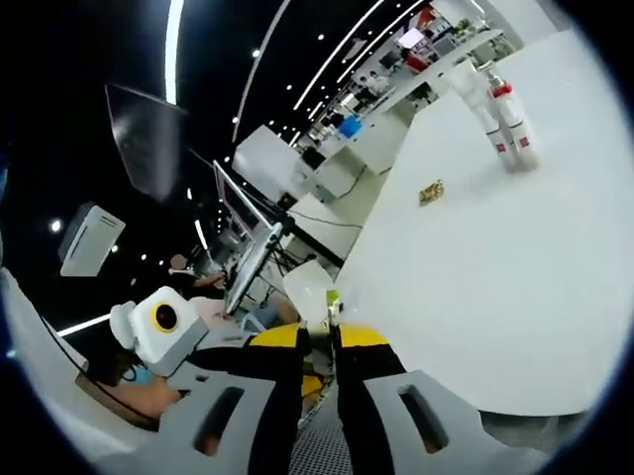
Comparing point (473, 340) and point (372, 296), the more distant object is point (372, 296).
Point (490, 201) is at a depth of 24.6cm.
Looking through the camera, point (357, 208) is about 292.7cm away.
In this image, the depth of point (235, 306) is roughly 45.7cm.
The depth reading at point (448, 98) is 66.3cm.
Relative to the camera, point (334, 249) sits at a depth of 216.1cm.
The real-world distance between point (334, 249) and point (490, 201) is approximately 193.1cm.
